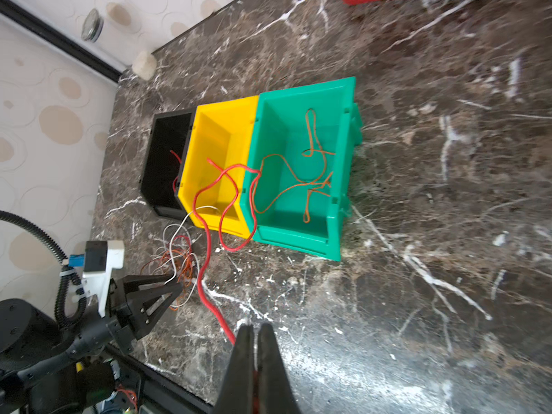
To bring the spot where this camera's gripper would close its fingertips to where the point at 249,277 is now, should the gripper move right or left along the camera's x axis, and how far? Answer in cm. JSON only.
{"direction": "left", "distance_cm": 3.5}

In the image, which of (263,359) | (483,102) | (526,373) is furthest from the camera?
(483,102)

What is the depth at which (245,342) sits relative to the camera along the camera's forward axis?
81 millimetres

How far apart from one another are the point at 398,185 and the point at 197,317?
36.2 centimetres

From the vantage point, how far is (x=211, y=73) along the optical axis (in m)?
0.484

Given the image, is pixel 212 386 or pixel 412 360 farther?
pixel 212 386

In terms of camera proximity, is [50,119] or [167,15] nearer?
[167,15]

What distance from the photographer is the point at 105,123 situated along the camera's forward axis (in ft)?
2.373

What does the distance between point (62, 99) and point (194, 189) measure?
24.49 inches

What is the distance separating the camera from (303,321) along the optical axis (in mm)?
309

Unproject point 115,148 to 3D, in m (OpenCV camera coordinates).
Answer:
(-0.473, -0.160, 0.637)

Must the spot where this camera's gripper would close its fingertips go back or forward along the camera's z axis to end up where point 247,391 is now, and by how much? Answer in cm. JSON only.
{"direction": "back", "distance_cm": 3.1}

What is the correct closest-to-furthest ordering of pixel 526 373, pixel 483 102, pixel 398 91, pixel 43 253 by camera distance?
1. pixel 526 373
2. pixel 483 102
3. pixel 398 91
4. pixel 43 253

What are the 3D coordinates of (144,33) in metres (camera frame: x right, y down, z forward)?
(-0.366, -0.446, 0.606)

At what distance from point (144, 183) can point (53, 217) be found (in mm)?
439

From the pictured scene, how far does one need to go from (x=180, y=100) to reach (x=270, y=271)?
426mm

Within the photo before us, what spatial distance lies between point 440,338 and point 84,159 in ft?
2.977

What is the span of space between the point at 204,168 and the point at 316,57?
24.0 cm

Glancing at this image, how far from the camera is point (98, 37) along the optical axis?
487 millimetres

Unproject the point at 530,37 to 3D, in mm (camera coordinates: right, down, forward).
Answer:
(251, -157, 253)

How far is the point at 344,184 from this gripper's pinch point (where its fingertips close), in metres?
0.191

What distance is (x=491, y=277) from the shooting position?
0.237 m

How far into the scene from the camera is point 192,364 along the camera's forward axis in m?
0.381

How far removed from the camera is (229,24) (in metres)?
0.481

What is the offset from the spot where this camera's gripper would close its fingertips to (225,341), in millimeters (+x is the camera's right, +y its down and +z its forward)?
(-72, 146, 263)

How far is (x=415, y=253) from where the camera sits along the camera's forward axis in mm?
266
